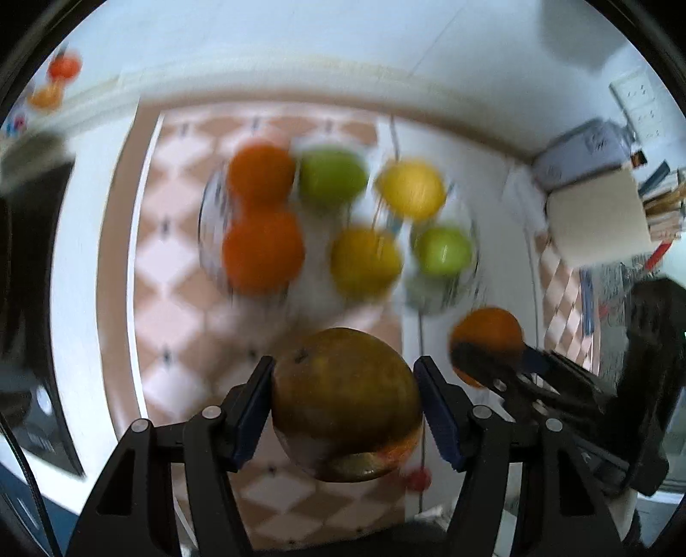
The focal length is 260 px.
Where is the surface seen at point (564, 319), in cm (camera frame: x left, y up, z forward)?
(-41.1, -5.4, 36.2)

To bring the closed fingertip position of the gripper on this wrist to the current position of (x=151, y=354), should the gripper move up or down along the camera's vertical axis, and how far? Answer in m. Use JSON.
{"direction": "down", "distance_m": 0.023}

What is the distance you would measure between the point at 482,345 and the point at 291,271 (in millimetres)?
140

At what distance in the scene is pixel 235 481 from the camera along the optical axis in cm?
19.3

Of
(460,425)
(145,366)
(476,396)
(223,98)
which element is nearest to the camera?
(460,425)

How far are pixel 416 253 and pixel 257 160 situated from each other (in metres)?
0.15

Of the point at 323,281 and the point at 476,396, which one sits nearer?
the point at 323,281

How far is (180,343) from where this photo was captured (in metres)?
0.20

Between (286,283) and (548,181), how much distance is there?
19.35 inches

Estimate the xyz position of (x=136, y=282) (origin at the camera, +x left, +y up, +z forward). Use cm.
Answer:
(19.2, 0.7, 18.6)

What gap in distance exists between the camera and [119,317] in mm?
178

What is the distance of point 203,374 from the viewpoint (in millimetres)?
199

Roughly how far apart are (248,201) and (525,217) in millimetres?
387

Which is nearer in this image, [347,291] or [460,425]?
[460,425]

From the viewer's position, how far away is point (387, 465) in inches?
3.33

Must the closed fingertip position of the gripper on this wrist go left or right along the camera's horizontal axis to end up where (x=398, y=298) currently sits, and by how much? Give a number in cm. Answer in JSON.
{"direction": "right", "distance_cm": 5.1}

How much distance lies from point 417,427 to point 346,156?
19.9 cm

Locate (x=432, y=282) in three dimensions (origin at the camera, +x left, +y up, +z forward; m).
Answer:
(-0.088, 0.008, 0.256)

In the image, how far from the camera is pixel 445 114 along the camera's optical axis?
0.981ft

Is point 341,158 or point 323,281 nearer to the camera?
point 341,158

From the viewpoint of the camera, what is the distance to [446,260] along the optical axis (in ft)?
0.71

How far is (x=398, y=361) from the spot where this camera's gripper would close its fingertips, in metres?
0.04

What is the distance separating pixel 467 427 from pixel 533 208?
424mm

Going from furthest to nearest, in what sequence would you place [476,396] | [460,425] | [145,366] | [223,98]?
1. [476,396]
2. [223,98]
3. [145,366]
4. [460,425]

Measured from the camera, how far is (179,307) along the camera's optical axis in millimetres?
198

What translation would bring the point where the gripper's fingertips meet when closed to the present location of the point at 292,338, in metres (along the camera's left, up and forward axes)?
(0.046, -0.007, 0.095)

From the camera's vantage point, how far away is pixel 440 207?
22.1cm
